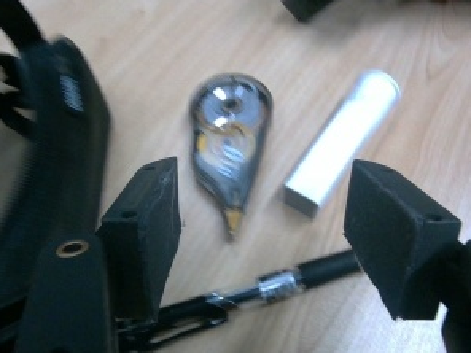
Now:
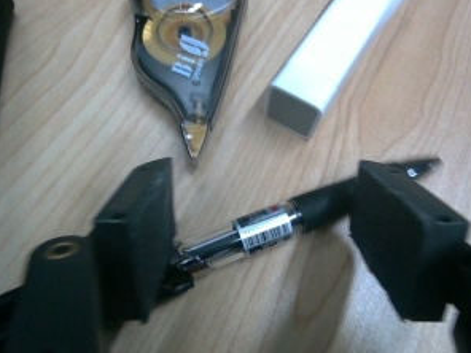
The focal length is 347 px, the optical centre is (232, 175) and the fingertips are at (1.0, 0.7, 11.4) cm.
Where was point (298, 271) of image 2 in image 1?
[301, 316]
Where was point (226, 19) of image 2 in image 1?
[256, 132]
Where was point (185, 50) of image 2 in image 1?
[226, 156]
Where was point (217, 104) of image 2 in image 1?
[248, 193]
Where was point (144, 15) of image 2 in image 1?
[199, 130]
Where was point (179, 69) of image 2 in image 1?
[221, 170]
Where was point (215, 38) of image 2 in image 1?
[248, 148]
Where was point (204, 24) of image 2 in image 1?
[240, 137]
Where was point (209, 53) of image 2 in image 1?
[243, 159]
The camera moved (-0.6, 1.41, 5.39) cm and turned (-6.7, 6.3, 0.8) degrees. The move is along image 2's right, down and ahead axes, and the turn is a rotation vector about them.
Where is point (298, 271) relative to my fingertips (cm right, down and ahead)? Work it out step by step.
Match in image 1: (301, 316)
Lens distortion: small
With the camera's turn undone = (301, 316) rotated by (6.7, -6.3, -0.8) degrees = (262, 268)
Parallax in x = 262 - 298 = -36 px
Pixels from centre = 262 - 232 = 30 px
Depth = (focal length · move right - pixels from centre · move ahead) / parallax = (347 · (-0.6) - 30 · 5.39) / (-36) = (-208.2 - 161.7) / (-36) = -369.9 / (-36) = 10.3 cm
Right of the camera = (x - centre x) · depth / focal length = (298 - 232) · 10.3 / 347 = 2.0 cm
Down from the camera = (y - centre y) · depth / focal length = (271 - 175) · 10.3 / 347 = 2.8 cm
Offset = (right, down, depth) - fingertips = (2.0, 2.8, 10.3) - (1.0, 0.7, 11.4) = (1.0, 2.1, -1.1) cm
Is that point where the fingertips would close? maybe
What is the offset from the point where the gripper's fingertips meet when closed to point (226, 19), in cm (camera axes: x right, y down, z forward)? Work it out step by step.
Match in image 1: (256, 132)
Lens distortion: small
With the camera's turn undone = (256, 132) rotated by (6.7, -6.3, -0.8) degrees = (217, 90)
Parallax in y = 90 - 19 = 71 px
Pixels from centre = 90 - 175 = -85 px
Depth = (focal length · move down - pixels from centre · move ahead) / parallax = (347 · 1.41 - (-85) · 5.39) / 71 = (489.27 - (-458.15)) / 71 = 947.42 / 71 = 13.3 cm
Right of the camera = (x - centre x) · depth / focal length = (226 - 232) · 13.3 / 347 = -0.2 cm
Down from the camera = (y - centre y) · depth / focal length = (19 - 175) · 13.3 / 347 = -6.0 cm
Offset = (right, down, depth) - fingertips = (-0.2, -6.0, 13.3) - (1.0, 0.7, 11.4) = (-1.2, -6.7, 1.9) cm
Is that point where the fingertips would close? no
